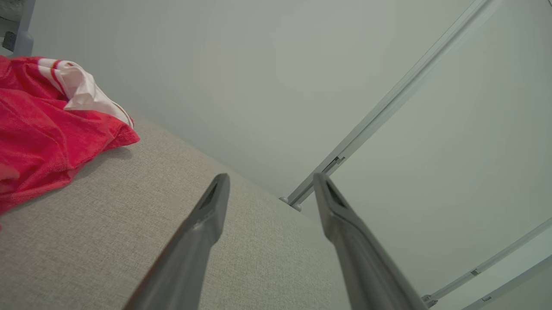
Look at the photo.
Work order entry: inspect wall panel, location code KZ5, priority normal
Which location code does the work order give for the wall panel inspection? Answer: KZ5
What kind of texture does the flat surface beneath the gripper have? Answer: Fine, grainy speckles
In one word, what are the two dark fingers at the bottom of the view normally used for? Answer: Gripping
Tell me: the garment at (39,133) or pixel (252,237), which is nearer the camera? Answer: The garment at (39,133).
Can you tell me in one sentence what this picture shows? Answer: A gripper's two dark fingers reach over a speckled beige-grey surface beside pale panels, with a crumpled red and white piece of fabric at the left.
